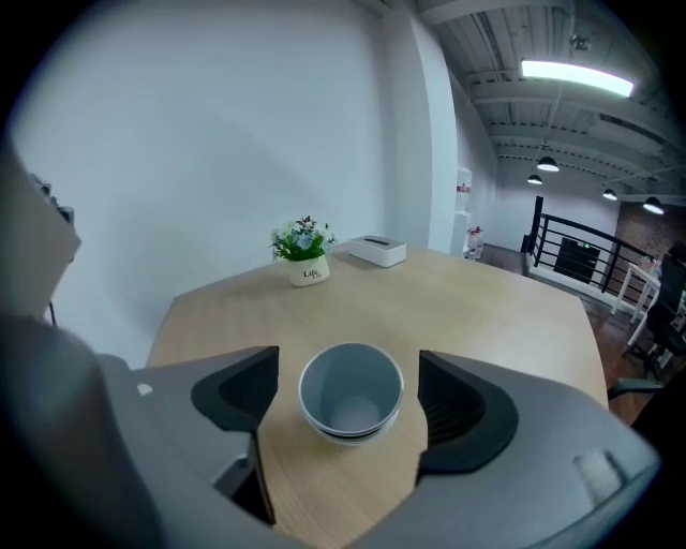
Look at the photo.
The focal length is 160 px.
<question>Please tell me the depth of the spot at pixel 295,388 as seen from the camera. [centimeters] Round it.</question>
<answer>Maybe 19 cm.</answer>
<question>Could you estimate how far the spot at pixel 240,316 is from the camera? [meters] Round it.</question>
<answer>Maybe 0.35 m.</answer>
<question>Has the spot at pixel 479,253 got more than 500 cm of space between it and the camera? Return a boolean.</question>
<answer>False</answer>
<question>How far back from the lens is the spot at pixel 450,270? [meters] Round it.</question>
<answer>Roughly 0.48 m from the viewpoint.</answer>
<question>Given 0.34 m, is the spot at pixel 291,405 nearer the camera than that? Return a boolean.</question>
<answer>True</answer>
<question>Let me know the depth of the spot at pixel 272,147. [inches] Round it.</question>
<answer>Roughly 20 in.</answer>
